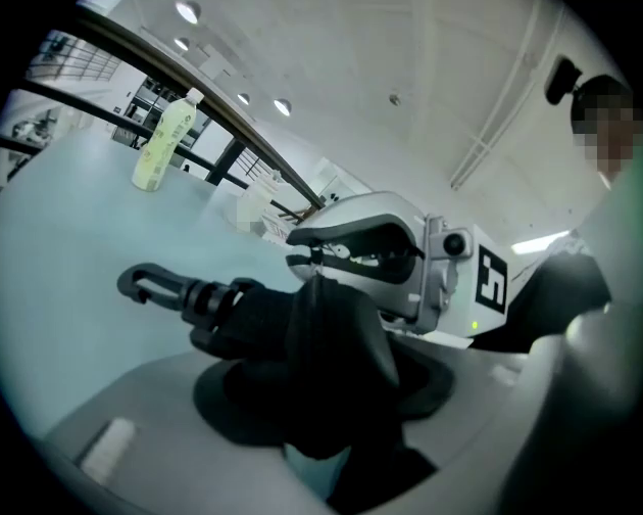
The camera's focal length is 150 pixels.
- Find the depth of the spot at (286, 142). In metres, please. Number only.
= 4.416
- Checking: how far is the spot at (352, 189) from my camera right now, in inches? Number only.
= 203.2
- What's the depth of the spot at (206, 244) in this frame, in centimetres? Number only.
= 27.4
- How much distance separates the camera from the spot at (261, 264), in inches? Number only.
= 15.3
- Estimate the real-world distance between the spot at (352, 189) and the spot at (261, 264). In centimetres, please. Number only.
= 551.3
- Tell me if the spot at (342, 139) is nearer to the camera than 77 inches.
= No
